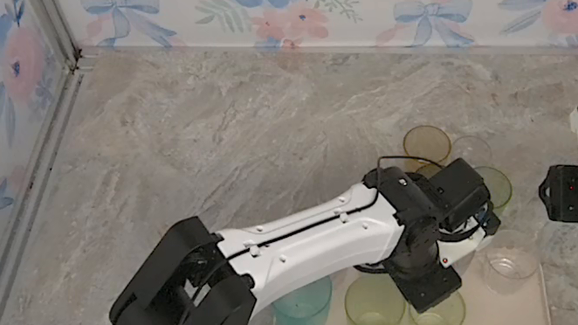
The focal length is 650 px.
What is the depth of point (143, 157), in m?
1.098
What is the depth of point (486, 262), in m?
0.886
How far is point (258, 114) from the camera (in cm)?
115.4
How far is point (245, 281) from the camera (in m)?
0.489
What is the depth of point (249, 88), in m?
1.197
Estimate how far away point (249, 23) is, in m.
1.238
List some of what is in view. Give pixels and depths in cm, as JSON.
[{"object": "small clear glass", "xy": [510, 257], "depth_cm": 94.7}]
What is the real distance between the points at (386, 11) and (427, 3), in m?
0.078
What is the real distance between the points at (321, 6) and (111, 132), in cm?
43.8
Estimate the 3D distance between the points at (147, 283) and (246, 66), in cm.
75.7
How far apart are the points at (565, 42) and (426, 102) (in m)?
0.331
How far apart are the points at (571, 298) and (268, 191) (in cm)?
48.3
